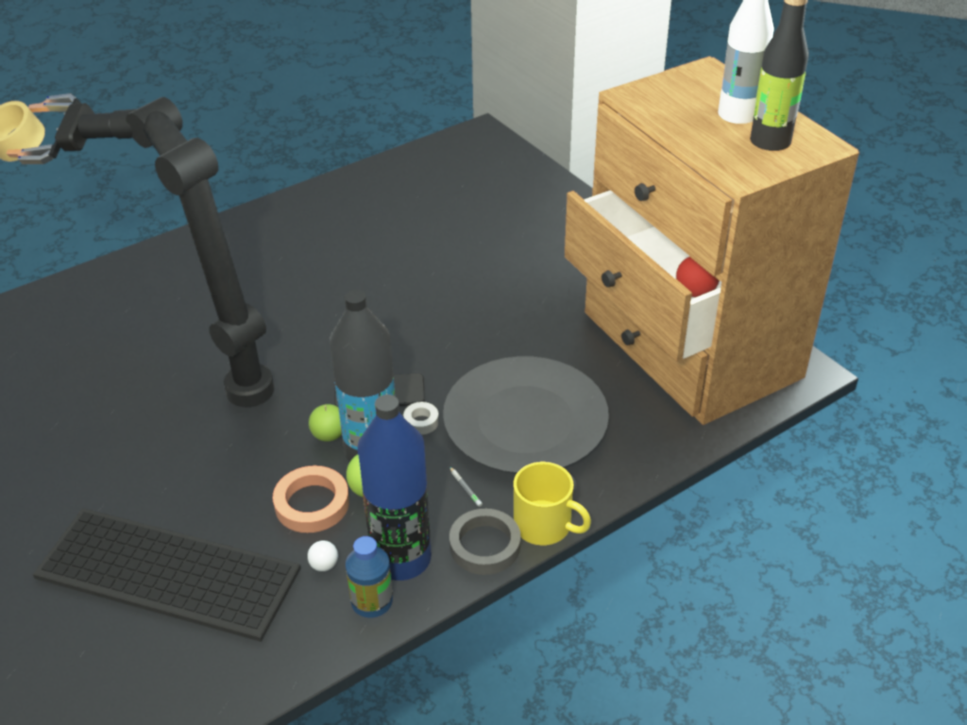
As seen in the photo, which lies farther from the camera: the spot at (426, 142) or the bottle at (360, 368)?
The spot at (426, 142)
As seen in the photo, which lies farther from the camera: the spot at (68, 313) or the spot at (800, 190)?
The spot at (68, 313)
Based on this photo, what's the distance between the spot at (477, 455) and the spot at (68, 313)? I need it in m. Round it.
~0.8 m
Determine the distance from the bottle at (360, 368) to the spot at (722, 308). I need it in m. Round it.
~0.5 m
